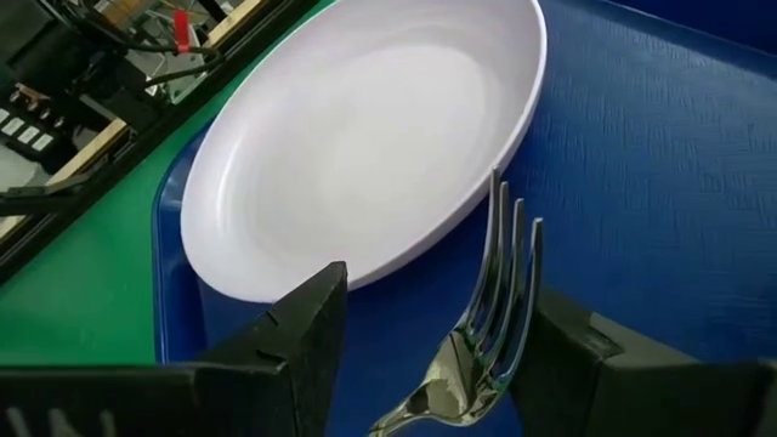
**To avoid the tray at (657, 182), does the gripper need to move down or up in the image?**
down

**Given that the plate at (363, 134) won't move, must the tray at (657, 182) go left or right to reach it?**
left

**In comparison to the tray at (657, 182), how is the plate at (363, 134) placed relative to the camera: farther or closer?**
farther

